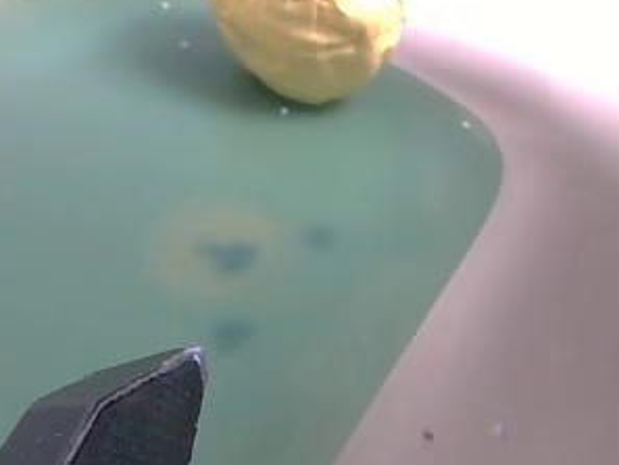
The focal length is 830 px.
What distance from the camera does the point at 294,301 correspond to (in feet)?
0.764

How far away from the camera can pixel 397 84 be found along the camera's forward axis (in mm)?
352

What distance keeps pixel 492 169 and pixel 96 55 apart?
0.501 ft

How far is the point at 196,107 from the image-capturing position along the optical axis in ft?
0.998

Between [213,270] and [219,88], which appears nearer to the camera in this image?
[213,270]

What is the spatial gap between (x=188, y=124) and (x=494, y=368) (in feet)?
0.448

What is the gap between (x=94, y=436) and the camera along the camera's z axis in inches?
2.88

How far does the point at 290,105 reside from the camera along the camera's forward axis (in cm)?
31.9

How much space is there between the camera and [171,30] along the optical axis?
0.346m

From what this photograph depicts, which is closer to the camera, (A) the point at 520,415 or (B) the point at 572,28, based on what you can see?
(A) the point at 520,415

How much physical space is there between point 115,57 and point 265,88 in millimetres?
55

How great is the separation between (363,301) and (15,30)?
0.173 meters

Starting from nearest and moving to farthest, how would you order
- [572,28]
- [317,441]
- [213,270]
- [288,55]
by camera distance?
[317,441] → [213,270] → [288,55] → [572,28]

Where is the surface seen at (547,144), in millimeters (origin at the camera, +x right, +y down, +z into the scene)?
(101, -37, 344)

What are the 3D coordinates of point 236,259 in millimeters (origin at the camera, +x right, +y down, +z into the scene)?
(-20, 8, 242)

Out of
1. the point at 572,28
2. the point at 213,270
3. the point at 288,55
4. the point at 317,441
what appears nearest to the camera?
the point at 317,441

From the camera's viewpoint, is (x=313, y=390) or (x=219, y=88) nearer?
(x=313, y=390)

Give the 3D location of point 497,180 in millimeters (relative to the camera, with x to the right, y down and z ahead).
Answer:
(72, -20, 312)

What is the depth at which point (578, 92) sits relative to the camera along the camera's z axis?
1.302 ft

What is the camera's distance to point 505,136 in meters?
0.341

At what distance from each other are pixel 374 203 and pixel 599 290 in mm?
82

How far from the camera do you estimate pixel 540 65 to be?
41.2cm

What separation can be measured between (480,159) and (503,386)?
12.1 cm
